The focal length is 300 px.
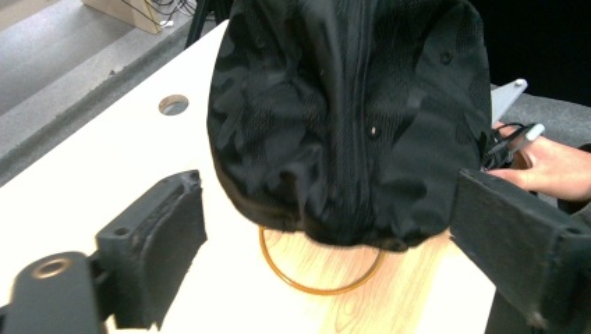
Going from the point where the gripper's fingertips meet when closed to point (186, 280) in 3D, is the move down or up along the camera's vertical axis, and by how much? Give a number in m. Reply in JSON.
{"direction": "down", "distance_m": 0.124}

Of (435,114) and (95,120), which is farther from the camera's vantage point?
(95,120)

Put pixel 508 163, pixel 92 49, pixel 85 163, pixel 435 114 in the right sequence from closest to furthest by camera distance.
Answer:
pixel 435 114 → pixel 508 163 → pixel 85 163 → pixel 92 49

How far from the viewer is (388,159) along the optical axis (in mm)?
142

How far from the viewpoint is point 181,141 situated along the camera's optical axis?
457 mm

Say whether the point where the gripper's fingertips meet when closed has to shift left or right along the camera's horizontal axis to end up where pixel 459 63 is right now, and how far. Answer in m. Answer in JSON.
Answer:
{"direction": "right", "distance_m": 0.081}

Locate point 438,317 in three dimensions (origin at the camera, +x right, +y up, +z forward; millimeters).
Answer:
(154, -163, 324)

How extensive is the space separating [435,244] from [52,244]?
0.476 meters

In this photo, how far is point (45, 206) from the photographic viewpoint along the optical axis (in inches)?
15.89

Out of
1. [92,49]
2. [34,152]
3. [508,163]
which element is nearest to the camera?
[508,163]

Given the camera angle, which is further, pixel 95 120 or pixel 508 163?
pixel 95 120

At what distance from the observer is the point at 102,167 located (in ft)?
1.427

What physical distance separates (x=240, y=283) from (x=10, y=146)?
4.410 ft

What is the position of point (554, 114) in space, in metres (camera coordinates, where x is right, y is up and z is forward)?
(1.104, 0.225, 1.283)

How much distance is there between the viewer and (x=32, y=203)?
1.333 ft

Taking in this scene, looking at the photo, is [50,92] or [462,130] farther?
[50,92]

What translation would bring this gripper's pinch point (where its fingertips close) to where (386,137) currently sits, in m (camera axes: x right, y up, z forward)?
(0.033, 0.022, 0.030)

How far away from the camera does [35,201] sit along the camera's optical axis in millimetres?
408

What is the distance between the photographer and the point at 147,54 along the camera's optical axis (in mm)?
1462

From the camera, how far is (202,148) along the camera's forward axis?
0.450 metres

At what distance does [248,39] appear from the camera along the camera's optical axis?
0.174 m

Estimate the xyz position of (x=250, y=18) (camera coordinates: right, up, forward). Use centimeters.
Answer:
(-2.5, 8.3, 16.8)

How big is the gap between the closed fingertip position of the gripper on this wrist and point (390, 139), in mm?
51

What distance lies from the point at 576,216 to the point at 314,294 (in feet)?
0.919

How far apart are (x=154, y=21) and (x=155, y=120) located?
131.8cm

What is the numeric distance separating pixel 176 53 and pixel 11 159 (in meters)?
0.824
